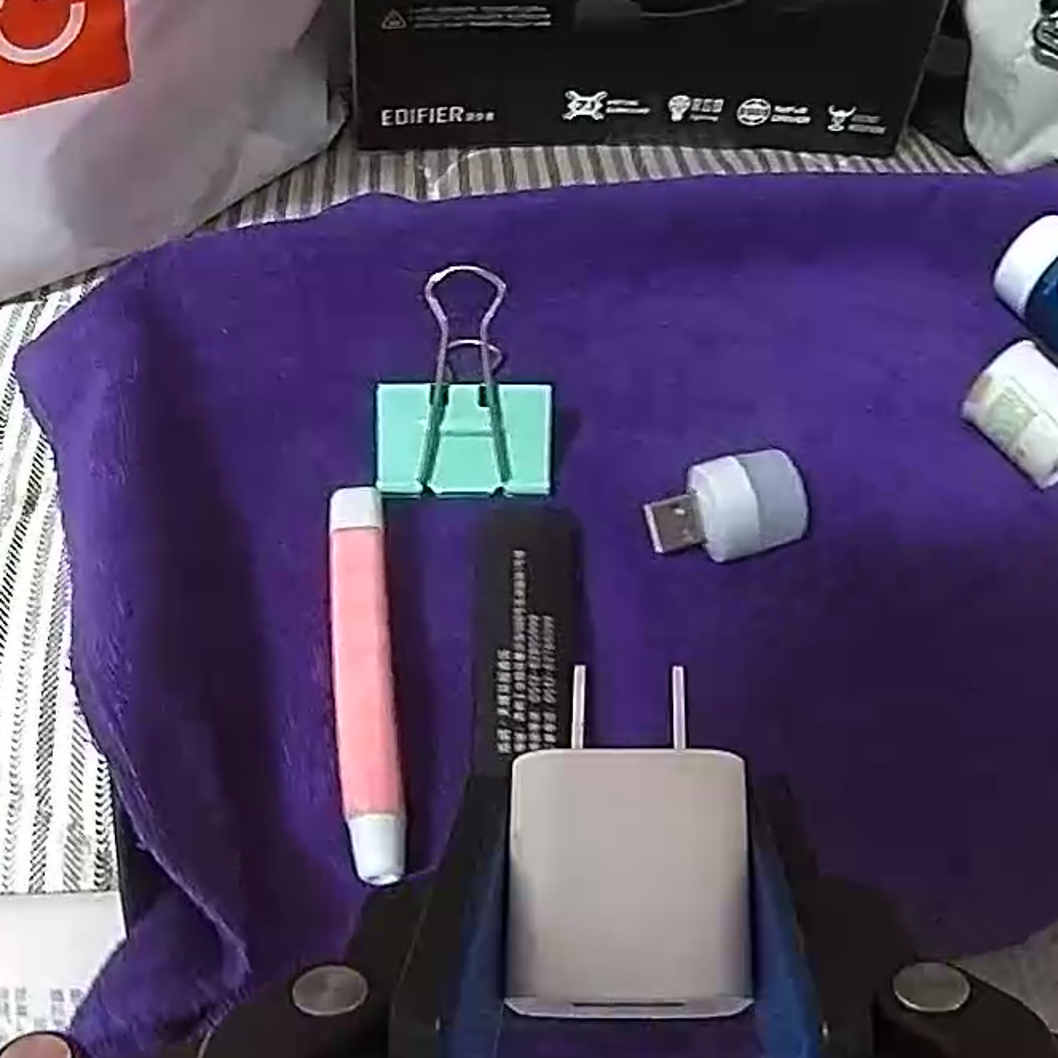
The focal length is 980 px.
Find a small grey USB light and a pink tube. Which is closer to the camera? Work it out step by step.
Small grey USB light: at (741, 501), depth ≈ 21.6 cm
Pink tube: at (361, 608), depth ≈ 19.6 cm
Comparison: 19.6 < 21.6
Closer: pink tube
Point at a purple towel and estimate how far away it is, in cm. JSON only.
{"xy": [990, 731], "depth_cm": 21.4}
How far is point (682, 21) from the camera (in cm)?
29.9
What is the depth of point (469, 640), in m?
0.212
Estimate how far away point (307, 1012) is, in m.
0.072
